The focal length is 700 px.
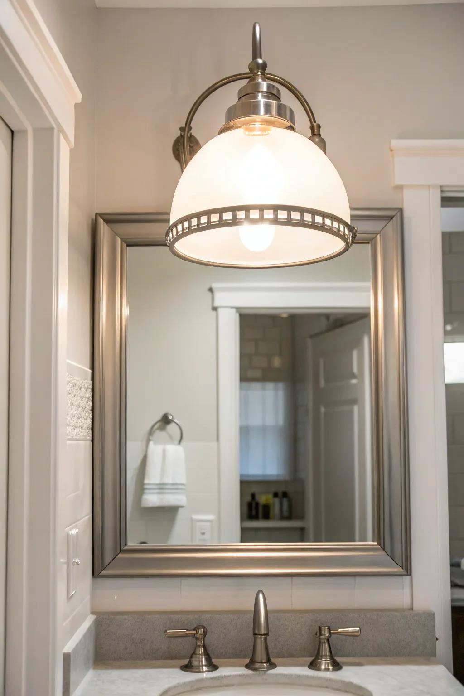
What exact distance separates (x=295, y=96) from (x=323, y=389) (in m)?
0.70

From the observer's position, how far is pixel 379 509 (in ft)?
5.47

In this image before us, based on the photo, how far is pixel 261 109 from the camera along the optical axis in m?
1.12

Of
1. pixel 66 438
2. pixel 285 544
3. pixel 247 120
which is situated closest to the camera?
pixel 247 120

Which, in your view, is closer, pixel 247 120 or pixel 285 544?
pixel 247 120

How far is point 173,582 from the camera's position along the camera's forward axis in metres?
1.66

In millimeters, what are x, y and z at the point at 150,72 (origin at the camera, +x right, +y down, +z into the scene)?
(-209, -705, 1780)

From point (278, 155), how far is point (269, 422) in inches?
30.2

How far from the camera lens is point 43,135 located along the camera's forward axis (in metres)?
1.28

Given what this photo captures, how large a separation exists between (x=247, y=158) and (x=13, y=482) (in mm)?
692

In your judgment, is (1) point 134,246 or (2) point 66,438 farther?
(1) point 134,246

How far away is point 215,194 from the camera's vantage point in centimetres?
108

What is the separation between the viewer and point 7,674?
1.22 meters

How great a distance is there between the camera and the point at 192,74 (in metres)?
1.78

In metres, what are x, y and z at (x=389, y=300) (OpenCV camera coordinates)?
(0.39, -0.12, 1.71)

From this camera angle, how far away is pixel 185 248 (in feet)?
4.18

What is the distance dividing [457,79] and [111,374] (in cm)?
115

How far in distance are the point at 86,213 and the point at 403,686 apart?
48.9 inches

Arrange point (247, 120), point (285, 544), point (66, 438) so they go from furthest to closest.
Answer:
point (285, 544)
point (66, 438)
point (247, 120)

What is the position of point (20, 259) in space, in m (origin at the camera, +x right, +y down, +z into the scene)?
(-0.39, -0.16, 1.27)

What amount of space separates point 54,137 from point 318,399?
2.83 ft

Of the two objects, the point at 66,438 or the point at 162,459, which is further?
the point at 162,459

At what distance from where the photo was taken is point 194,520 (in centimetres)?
166
